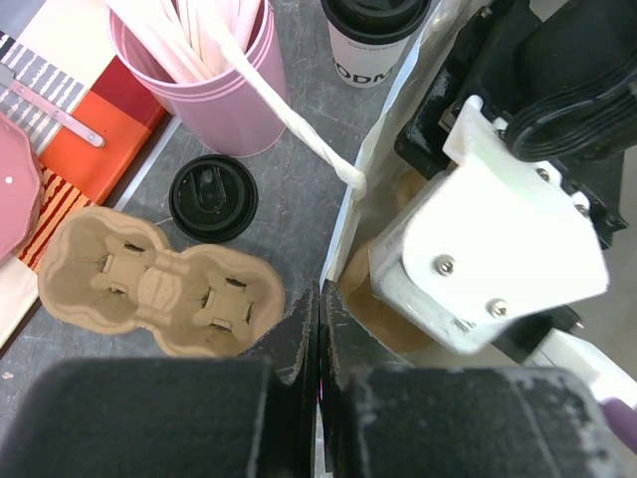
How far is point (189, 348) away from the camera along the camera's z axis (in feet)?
1.082

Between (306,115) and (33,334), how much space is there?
355 mm

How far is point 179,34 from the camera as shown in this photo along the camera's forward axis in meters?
0.290

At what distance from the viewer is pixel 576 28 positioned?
0.124 m

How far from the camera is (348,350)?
0.279 feet

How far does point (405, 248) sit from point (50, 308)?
0.353 meters

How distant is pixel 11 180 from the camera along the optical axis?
0.389 m

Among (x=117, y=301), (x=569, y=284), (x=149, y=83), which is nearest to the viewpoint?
(x=569, y=284)

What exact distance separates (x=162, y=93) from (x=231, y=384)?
0.904 ft

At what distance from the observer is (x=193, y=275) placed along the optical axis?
347 mm

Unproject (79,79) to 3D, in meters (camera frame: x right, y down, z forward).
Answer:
(-0.259, -0.170, 0.407)

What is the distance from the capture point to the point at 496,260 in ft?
0.342

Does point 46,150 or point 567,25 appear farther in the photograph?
point 46,150

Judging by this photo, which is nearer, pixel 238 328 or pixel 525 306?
pixel 525 306

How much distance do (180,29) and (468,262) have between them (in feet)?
0.951

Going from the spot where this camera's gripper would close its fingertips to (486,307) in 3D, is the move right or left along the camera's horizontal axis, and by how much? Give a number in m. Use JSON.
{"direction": "right", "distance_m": 0.048}

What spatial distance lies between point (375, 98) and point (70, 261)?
33.4 centimetres

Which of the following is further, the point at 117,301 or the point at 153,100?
the point at 153,100

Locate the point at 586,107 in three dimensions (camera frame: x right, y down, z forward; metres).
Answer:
(0.083, -0.042, 0.122)

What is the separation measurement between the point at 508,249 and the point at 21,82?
1.654ft

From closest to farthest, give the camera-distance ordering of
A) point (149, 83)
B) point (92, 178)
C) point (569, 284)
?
point (569, 284) → point (149, 83) → point (92, 178)

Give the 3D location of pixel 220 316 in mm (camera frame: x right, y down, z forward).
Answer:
(-99, 72, 372)

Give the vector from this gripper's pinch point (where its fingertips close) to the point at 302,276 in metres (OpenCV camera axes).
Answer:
(-0.021, 0.017, 0.243)

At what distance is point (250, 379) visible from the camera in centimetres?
3.8

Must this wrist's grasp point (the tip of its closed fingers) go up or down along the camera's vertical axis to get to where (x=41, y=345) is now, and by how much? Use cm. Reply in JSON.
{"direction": "down", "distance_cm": 8.7}

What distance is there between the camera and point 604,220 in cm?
14.3

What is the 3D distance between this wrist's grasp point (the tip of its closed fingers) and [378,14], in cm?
23.3
